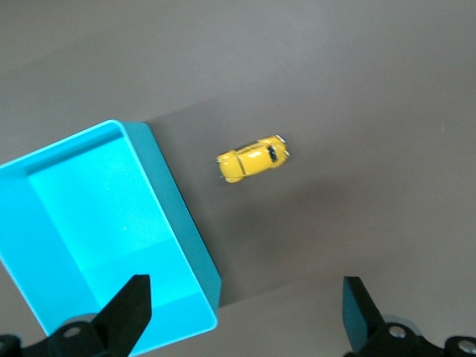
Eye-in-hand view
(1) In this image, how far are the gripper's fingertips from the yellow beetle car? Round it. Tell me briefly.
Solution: The gap from the gripper tips to the yellow beetle car is around 29 cm.
